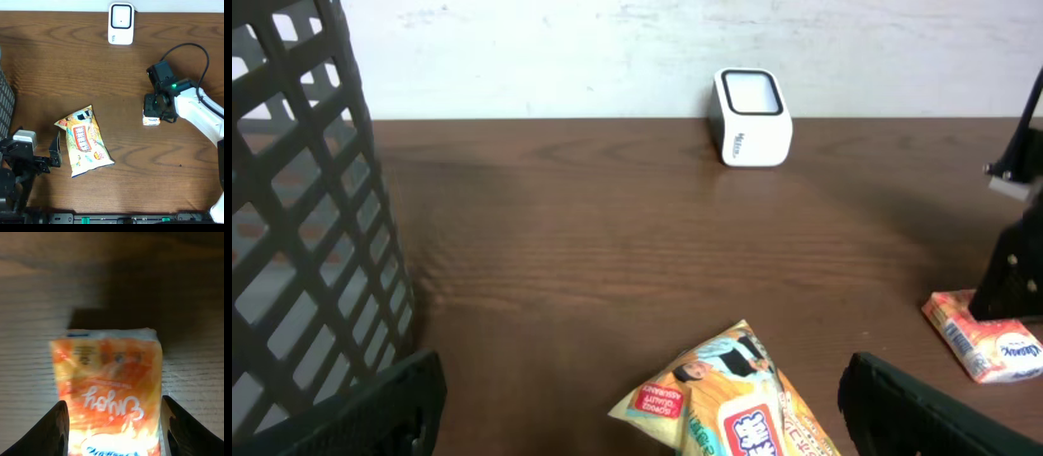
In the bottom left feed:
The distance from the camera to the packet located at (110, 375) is 4 inches.
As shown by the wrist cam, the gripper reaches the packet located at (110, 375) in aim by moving up.
